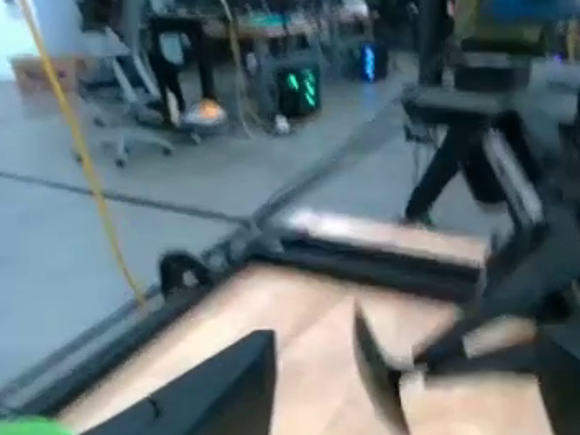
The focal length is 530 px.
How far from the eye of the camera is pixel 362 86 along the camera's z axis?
6.101 metres

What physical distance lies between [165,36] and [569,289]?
4647mm

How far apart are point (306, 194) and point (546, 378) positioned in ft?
10.614

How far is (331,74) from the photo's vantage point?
19.494 feet

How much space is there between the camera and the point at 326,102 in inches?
221.32

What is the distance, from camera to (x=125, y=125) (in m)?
4.609

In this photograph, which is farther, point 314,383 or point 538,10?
point 538,10

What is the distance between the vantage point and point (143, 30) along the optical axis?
4.107 metres

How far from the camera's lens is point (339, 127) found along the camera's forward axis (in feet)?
16.014

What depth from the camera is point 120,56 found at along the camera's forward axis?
13.319ft

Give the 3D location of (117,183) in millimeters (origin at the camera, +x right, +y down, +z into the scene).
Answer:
(-1123, -221, 3686)

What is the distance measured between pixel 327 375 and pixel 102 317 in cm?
187.9

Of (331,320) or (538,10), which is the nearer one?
(331,320)

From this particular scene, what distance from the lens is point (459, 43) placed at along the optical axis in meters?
0.954

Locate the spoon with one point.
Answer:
(382, 386)

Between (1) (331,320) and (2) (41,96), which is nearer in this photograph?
(1) (331,320)

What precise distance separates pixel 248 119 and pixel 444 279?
444.1 cm

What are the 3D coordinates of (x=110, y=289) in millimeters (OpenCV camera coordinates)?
(-762, 315, 2377)
